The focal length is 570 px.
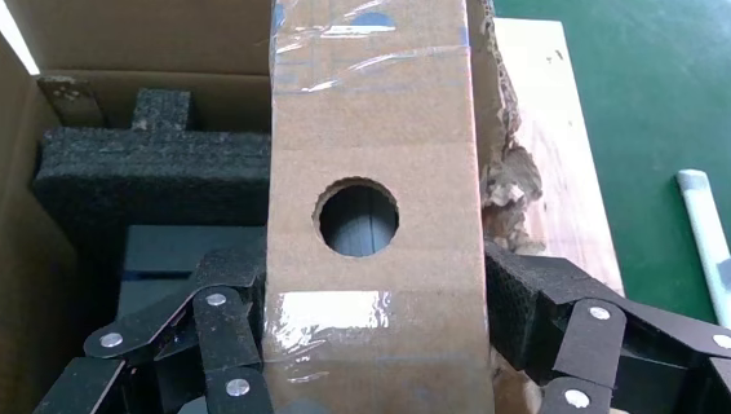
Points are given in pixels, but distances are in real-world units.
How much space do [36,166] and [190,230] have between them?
0.119 m

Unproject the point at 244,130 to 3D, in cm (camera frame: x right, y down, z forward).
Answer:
(-10.0, -6.3, 46.2)

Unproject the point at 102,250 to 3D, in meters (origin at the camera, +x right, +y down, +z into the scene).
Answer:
(-0.223, 0.037, 0.463)

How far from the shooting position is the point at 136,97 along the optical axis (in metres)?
0.417

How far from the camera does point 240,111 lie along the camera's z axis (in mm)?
446

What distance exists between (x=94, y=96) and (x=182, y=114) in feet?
0.229

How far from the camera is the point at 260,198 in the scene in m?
0.414

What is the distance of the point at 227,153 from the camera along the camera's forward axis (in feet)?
1.300

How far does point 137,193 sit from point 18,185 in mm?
75

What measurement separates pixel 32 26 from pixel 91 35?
1.39 inches

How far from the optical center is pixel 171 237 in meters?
0.435

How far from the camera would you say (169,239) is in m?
0.434

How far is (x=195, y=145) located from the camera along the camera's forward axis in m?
0.393

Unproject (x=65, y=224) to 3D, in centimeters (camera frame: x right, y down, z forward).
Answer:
(-23.1, 1.3, 41.9)

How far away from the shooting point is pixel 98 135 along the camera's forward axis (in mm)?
380

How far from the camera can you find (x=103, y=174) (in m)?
0.369
